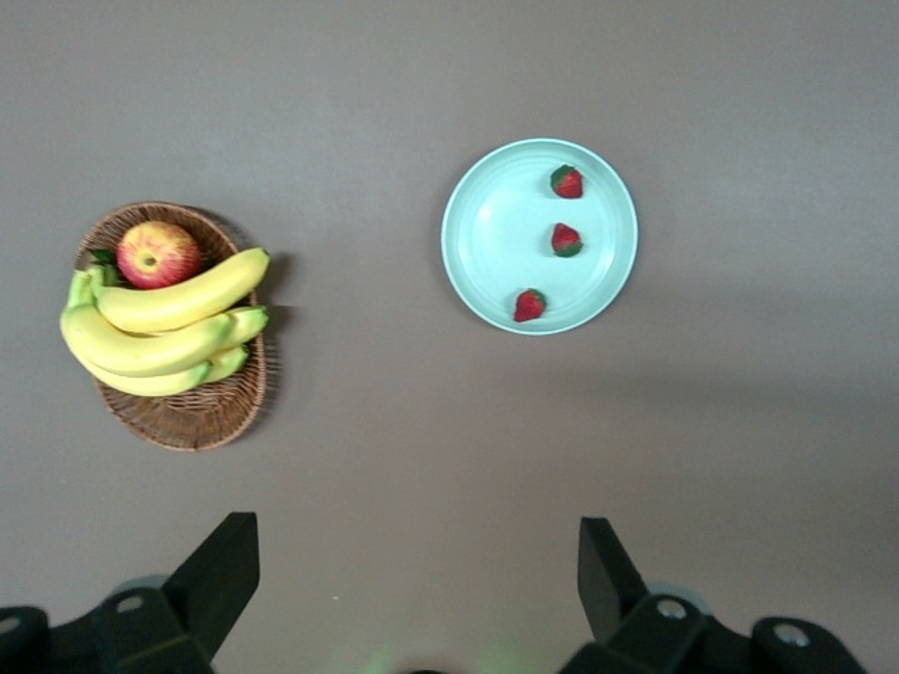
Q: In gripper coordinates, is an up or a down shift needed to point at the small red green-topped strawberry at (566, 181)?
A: In gripper coordinates, the vertical direction toward the small red green-topped strawberry at (566, 181) is up.
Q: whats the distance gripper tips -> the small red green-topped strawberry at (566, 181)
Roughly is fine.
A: The fingertips are 18 inches from the small red green-topped strawberry at (566, 181).
